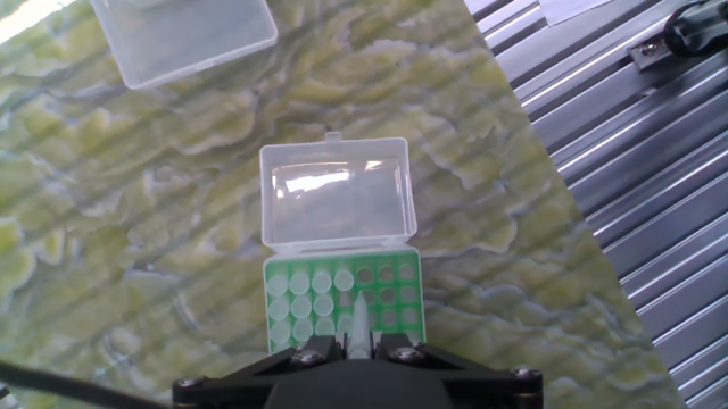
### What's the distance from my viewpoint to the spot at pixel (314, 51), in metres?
0.529m

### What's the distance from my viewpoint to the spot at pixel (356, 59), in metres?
0.532m

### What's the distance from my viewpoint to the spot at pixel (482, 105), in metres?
0.543m

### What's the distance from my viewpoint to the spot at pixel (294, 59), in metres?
0.528m

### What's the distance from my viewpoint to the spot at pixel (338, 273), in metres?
0.400m

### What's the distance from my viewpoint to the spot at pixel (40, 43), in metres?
0.511m

